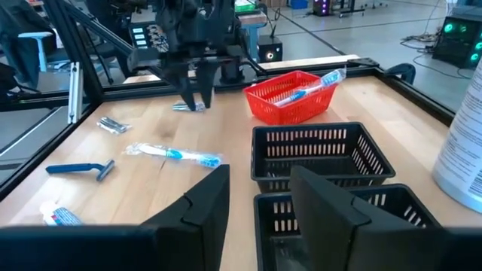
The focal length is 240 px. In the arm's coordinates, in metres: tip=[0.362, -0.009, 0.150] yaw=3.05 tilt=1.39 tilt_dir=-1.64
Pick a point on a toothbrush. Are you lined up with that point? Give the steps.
Toothbrush: at (208, 160)
Spot straight below the gripper: below the picture
Gap right in the picture ≈ -0.077 m
Gap up in the picture ≈ 0.218 m
Picture right, in the arm's axes = (cos(yaw), sin(yaw)) = (cos(3.05), sin(3.05)) = (-0.996, 0.091)
Picture up, in the arm's axes = (-sin(yaw), cos(yaw)) = (-0.091, -0.996)
Move = gap right × picture right + gap up × picture up = -0.077 × (-0.996, 0.091) + 0.218 × (-0.091, -0.996) = (0.057, -0.224) m
Target = tip + move = (0.362, -0.009) + (0.057, -0.224) = (0.419, -0.233) m
Distance to move = √(0.057² + (-0.224)²) = 0.231 m
Lined up (within 0.02 m)? 0.231 ≥ 0.02, so no
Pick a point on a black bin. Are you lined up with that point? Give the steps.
Black bin: at (334, 147)
Spot straight below the gripper: below the picture
Gap right in the picture ≈ 0.114 m
Gap up in the picture ≈ 0.216 m
Picture right, in the arm's axes = (cos(yaw), sin(yaw)) = (cos(3.05), sin(3.05)) = (-0.996, 0.091)
Picture up, in the arm's axes = (-sin(yaw), cos(yaw)) = (-0.091, -0.996)
Move = gap right × picture right + gap up × picture up = 0.114 × (-0.996, 0.091) + 0.216 × (-0.091, -0.996) = (-0.133, -0.205) m
Target = tip + move = (0.362, -0.009) + (-0.133, -0.205) = (0.229, -0.214) m
Distance to move = √((-0.133)² + (-0.205)²) = 0.244 m
Lined up (within 0.02 m)? 0.244 ≥ 0.02, so no
